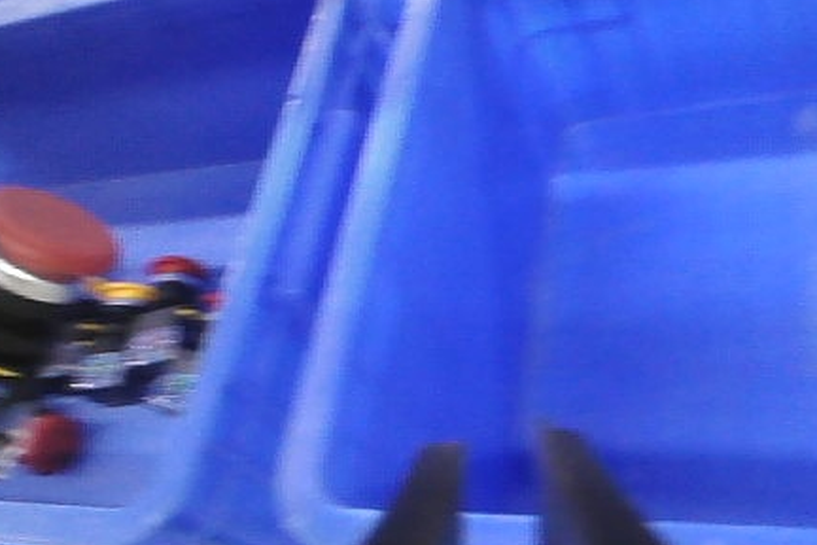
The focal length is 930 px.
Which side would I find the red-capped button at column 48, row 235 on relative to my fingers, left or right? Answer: left
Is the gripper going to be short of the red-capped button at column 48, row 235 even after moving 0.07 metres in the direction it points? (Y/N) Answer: Y
